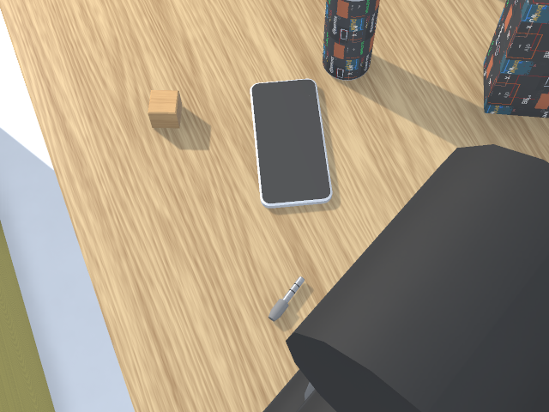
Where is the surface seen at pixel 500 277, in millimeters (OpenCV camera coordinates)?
(67, 21, 225)

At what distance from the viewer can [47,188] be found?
4.906 feet

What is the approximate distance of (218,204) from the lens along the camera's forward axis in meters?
0.77

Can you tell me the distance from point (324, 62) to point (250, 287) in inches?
10.46

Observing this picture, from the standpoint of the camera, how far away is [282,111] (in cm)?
80.6

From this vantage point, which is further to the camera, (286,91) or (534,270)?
(286,91)

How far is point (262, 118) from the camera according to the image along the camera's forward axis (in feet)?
2.63

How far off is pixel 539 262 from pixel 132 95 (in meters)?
0.66

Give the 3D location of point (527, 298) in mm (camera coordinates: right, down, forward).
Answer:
(75, 27, 224)

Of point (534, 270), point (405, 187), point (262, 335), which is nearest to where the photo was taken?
point (534, 270)

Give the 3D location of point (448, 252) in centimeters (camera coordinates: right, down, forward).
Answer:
(5.3, 1.4, 23.2)

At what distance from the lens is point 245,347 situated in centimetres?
70.0

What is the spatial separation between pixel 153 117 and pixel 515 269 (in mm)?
608

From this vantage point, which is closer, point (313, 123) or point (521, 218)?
point (521, 218)

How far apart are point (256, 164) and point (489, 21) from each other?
1.057 ft

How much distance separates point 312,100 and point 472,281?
0.60m

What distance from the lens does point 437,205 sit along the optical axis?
9.75 inches

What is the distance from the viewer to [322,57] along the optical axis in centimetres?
84.7

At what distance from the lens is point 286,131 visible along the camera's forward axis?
79.4 cm

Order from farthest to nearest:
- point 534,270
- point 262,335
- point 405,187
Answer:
1. point 405,187
2. point 262,335
3. point 534,270

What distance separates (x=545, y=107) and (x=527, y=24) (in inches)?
5.33

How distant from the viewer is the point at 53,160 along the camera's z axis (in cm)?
79.4
